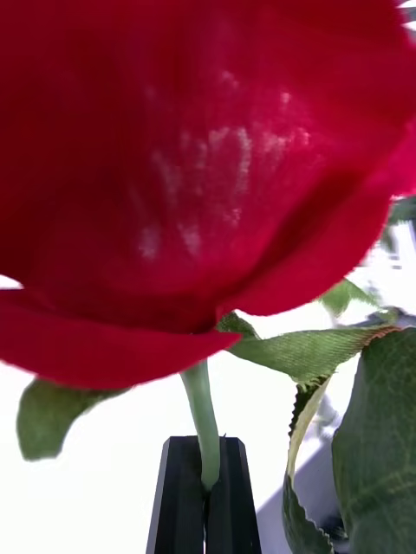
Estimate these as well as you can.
A string stretched from the spot at pixel (122,525) to the spot at pixel (18,501) would measure 12.2 cm.
Of the spot at pixel (276,466) and the spot at pixel (139,470), the more remote from the camera is the spot at pixel (276,466).
Straight-line distance, the spot at pixel (242,409) to the spot at pixel (178,420): 12.3 cm.
As for the spot at pixel (274,402) and the spot at pixel (18,501), the farther away is the spot at pixel (274,402).
Relative to the camera, the spot at pixel (178,420) sits at a depth of 43.4 cm.
